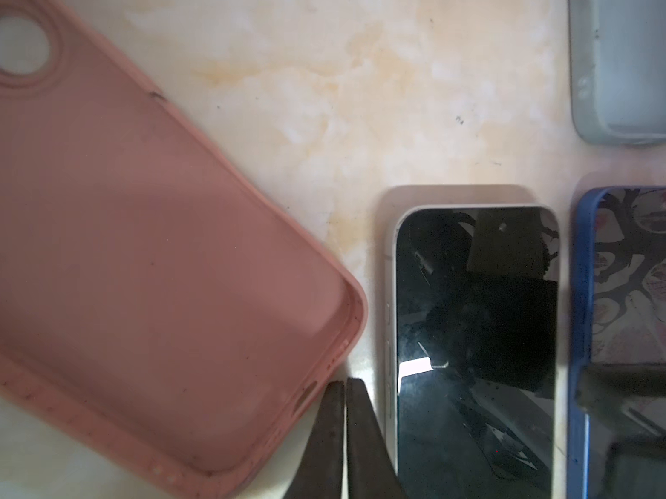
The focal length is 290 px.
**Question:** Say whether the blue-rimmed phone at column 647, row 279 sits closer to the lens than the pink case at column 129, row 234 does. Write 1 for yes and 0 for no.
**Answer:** 0

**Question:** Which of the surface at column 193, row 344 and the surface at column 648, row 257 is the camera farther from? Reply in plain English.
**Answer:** Probably the surface at column 648, row 257.

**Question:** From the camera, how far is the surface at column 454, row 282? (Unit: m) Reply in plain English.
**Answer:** It's about 0.101 meters away.

